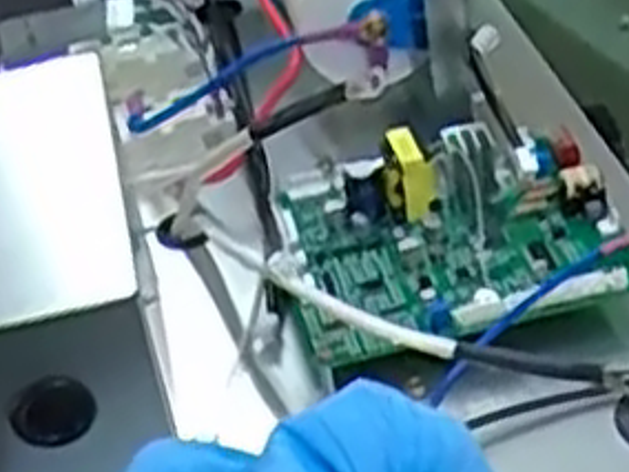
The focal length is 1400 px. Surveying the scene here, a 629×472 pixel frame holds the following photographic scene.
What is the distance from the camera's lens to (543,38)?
116.7 cm

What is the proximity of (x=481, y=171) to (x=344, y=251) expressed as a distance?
7.3 cm

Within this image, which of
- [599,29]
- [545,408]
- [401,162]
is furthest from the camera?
[599,29]

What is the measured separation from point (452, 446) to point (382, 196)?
1.193ft

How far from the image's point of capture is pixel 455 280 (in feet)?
1.995

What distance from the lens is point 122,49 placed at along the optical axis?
0.804m

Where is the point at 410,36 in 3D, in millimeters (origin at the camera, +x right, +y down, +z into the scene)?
(49, -101, 705)

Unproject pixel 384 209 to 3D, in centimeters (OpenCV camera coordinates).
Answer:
(3.2, -1.2, 64.6)

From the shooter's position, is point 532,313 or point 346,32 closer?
point 532,313

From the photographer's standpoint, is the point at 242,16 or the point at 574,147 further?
the point at 242,16

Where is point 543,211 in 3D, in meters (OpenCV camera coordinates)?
(0.104, -0.011, 0.634)

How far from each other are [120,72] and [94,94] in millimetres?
197

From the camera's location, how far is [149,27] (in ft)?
2.584

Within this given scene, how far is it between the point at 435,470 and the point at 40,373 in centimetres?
24.8

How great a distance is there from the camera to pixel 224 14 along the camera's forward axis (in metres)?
0.880

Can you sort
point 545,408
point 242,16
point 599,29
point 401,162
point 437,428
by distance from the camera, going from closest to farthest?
point 437,428, point 545,408, point 401,162, point 242,16, point 599,29

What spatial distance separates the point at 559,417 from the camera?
1.854 feet

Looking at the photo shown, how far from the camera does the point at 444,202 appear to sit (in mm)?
647

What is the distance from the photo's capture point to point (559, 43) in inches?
46.28

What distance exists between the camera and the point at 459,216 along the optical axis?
64.7cm

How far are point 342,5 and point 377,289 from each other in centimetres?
16.1

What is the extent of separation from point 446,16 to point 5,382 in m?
0.307
